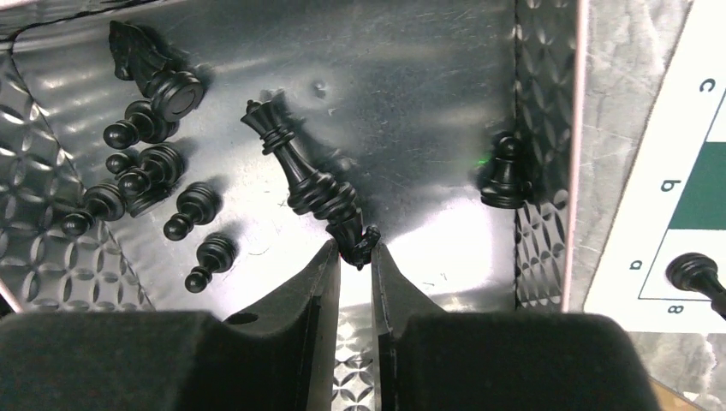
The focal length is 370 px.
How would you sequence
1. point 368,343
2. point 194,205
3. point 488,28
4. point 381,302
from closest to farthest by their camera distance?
1. point 381,302
2. point 488,28
3. point 194,205
4. point 368,343

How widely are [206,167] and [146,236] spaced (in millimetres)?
47

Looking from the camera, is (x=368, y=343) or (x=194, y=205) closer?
(x=194, y=205)

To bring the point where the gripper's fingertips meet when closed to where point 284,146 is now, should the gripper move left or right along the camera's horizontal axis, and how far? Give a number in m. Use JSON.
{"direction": "left", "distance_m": 0.024}

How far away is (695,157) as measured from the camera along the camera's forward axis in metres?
0.14

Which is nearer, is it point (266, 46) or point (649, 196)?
point (266, 46)

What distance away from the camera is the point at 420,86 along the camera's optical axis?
0.418 feet

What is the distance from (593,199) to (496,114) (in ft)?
0.19

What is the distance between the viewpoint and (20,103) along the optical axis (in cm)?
13.0

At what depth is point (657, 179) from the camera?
141mm

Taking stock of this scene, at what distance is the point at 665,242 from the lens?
154 millimetres

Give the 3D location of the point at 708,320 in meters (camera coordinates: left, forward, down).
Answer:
(-0.158, 0.172, 0.055)

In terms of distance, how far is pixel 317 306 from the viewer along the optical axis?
0.08 meters

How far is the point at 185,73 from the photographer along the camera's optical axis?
12.0cm

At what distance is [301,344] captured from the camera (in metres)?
0.06

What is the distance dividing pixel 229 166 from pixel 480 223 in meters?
0.10

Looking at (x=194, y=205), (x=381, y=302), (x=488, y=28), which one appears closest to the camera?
(x=381, y=302)

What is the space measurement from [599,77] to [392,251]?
0.326 feet

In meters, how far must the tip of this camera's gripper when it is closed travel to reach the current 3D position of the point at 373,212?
0.02

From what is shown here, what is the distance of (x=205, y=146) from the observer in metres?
0.14

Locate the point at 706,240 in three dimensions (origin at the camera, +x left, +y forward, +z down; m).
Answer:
(-0.140, 0.152, 0.015)

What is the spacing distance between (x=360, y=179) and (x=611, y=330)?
4.57 inches

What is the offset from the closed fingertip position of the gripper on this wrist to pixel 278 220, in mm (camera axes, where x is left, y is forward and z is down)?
(32, 5, -12)

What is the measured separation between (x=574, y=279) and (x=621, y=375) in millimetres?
155

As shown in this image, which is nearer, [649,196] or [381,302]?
[381,302]

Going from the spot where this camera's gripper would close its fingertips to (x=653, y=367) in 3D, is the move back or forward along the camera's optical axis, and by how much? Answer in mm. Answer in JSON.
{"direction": "forward", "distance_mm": 40}

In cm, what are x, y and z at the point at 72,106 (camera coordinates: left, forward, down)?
(10.9, 13.5, -3.6)
